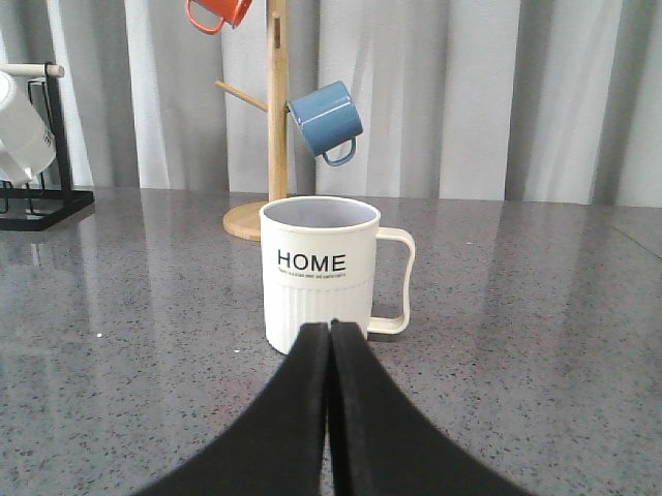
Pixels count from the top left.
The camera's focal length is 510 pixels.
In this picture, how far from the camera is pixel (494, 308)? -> 17.0 in
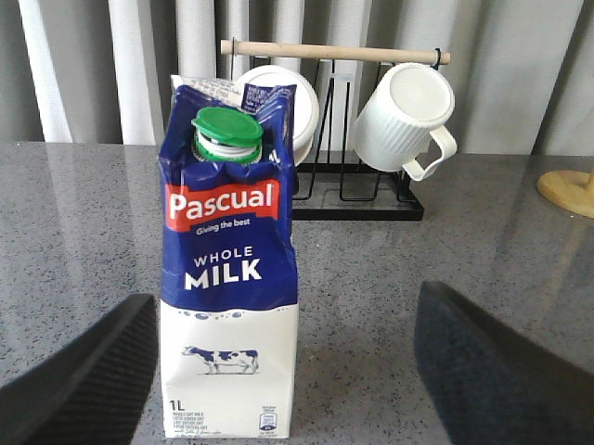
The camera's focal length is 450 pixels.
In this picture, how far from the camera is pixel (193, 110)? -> 8.4 in
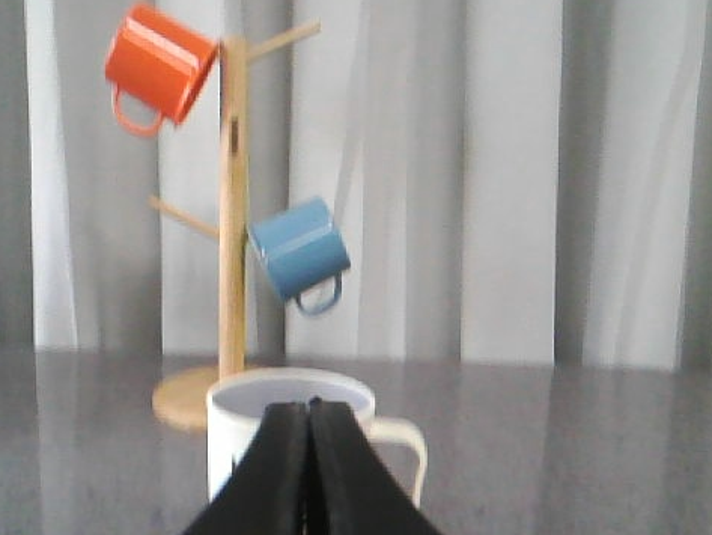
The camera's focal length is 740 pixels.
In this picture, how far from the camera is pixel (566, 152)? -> 30.3 in
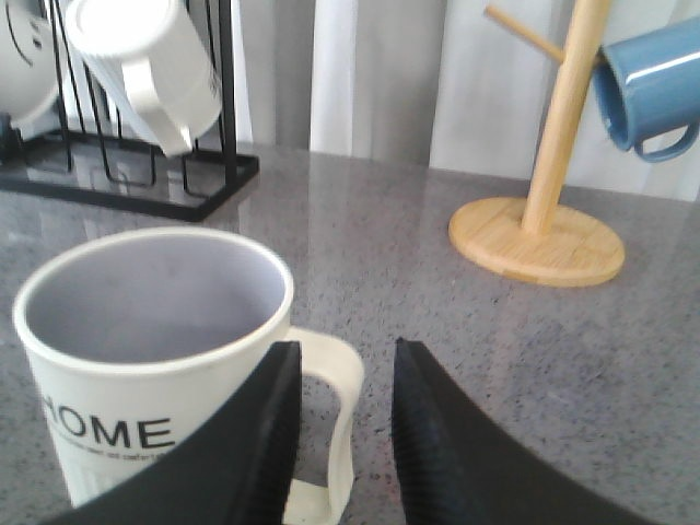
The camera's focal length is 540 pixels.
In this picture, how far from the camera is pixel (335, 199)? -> 19.3 in
